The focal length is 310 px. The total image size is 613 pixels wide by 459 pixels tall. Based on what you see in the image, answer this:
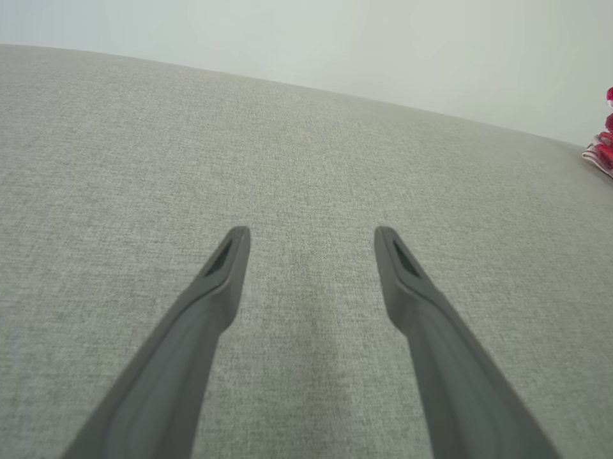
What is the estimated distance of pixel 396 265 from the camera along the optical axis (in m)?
0.09

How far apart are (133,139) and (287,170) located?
9.4cm

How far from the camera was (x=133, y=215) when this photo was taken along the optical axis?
0.14m

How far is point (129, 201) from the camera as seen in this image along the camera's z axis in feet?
0.49

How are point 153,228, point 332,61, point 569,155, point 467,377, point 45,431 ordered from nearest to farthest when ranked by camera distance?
point 467,377
point 45,431
point 153,228
point 569,155
point 332,61

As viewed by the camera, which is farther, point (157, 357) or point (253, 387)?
point (253, 387)

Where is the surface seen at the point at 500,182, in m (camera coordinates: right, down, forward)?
(0.160, -0.039, 0.254)

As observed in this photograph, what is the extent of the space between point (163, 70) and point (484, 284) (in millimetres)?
289

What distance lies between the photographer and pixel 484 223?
0.21 m

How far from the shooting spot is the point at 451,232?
19.5 centimetres

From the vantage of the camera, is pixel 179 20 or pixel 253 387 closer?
pixel 253 387

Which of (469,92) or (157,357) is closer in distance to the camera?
(157,357)

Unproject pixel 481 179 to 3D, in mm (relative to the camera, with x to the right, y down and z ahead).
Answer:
(143, -41, 252)

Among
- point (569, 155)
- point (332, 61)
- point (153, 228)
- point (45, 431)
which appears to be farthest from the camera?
point (332, 61)

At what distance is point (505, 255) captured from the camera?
0.19 meters

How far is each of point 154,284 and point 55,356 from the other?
39mm

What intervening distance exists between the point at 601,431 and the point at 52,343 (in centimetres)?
22.1

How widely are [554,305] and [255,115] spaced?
231 millimetres

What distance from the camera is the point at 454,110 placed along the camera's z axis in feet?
1.72

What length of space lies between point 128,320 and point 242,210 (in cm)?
7.4

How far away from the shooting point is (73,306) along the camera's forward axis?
0.11 meters

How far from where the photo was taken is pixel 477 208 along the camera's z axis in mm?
221

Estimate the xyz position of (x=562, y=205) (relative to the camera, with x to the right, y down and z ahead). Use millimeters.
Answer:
(209, -20, 250)
